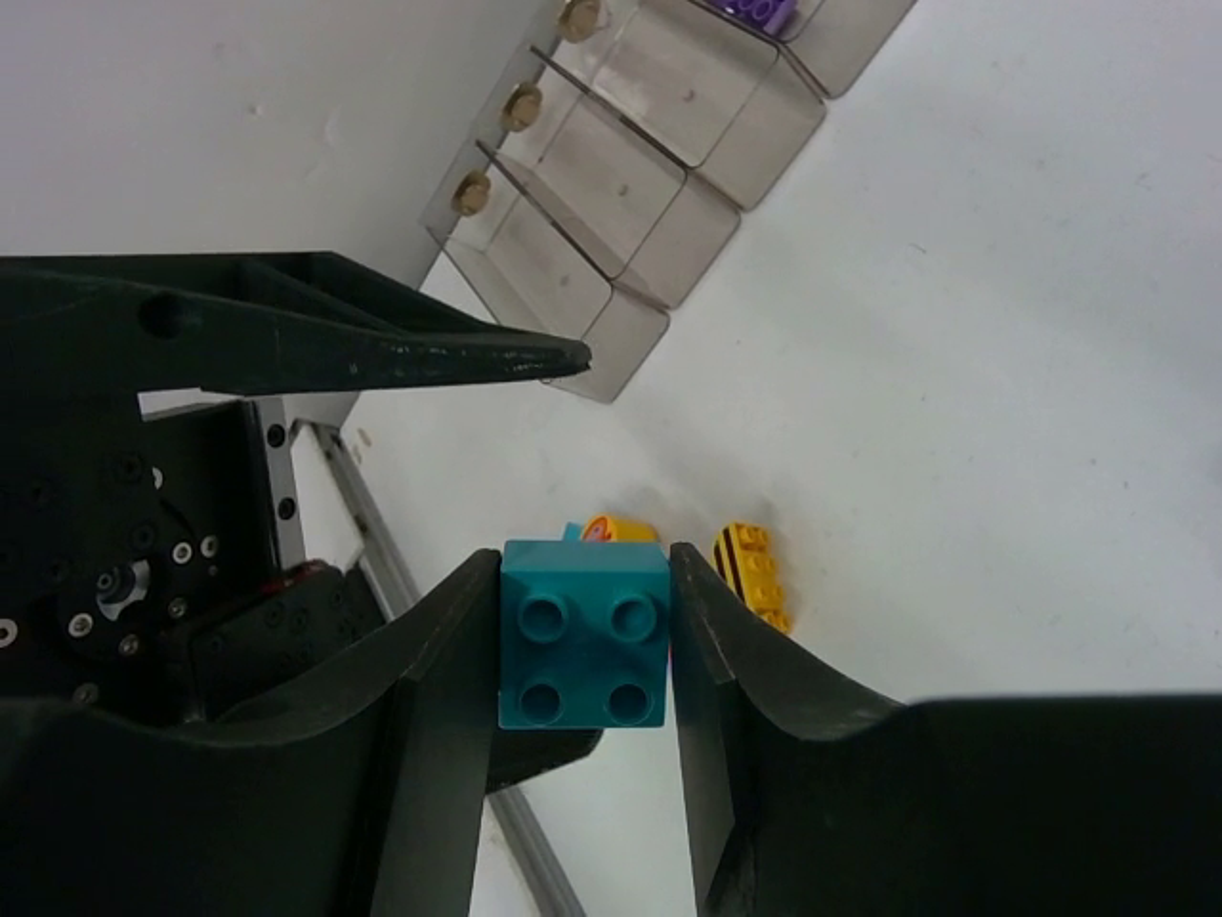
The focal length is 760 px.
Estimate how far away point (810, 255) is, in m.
0.437
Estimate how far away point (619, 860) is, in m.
0.453
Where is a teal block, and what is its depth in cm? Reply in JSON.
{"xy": [583, 602], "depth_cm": 12.9}
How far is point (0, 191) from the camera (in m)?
0.556
